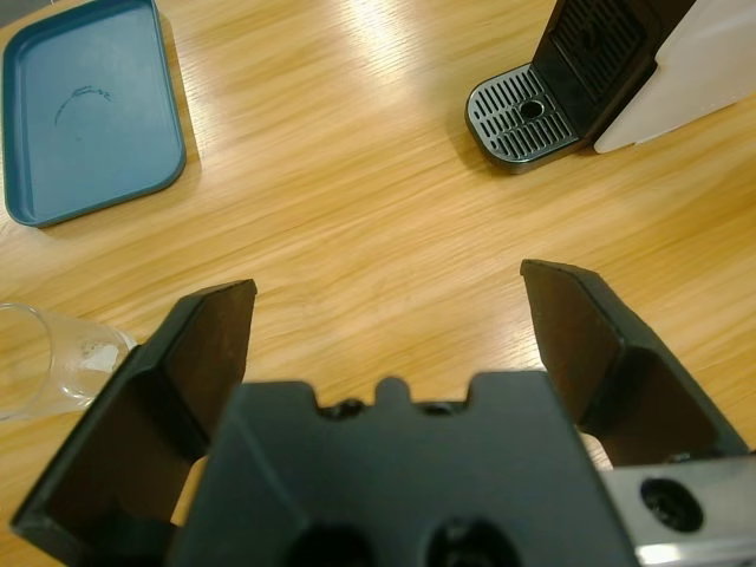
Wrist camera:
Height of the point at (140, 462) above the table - 8.3 inches
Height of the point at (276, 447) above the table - 9.3 inches
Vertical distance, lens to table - 11.4 inches
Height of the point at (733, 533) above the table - 9.5 inches
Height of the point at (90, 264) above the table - 0.0 inches
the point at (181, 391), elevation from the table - 8.1 inches
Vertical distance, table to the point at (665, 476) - 9.3 inches
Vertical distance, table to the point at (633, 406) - 8.1 inches
